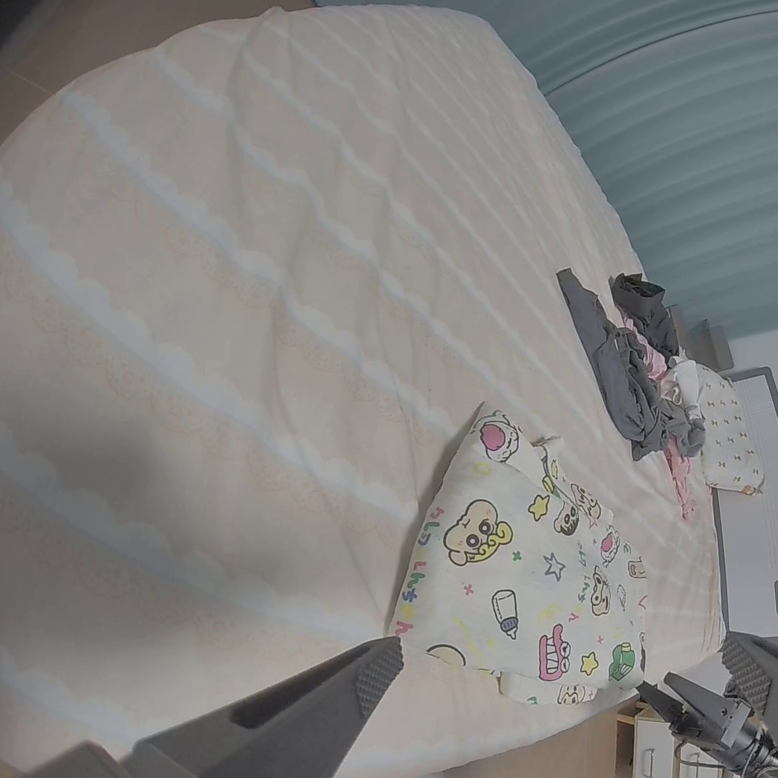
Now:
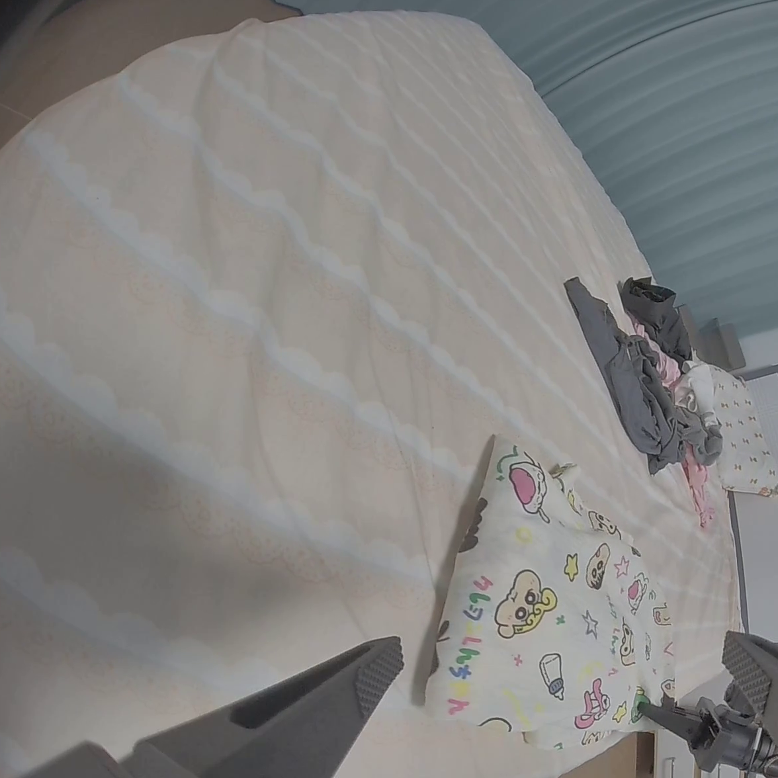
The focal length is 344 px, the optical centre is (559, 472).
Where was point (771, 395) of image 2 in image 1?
[757, 397]
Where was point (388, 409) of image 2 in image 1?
[391, 368]
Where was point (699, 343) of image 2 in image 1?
[688, 342]
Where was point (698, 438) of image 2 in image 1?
[682, 430]
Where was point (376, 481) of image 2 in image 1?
[377, 430]
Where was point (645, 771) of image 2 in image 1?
[624, 763]
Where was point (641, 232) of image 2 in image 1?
[635, 230]
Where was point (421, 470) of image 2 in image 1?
[417, 426]
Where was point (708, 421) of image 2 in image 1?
[692, 414]
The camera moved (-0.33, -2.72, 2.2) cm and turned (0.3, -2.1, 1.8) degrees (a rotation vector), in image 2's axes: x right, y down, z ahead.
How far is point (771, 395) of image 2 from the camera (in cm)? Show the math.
Match in image 1: (757, 397)
Lens distortion: too large to triangulate
Estimated depth ≈ 164.9 cm
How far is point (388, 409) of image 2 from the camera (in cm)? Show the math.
Match in image 1: (391, 368)
Lens distortion: too large to triangulate
Estimated depth ≈ 20.2 cm
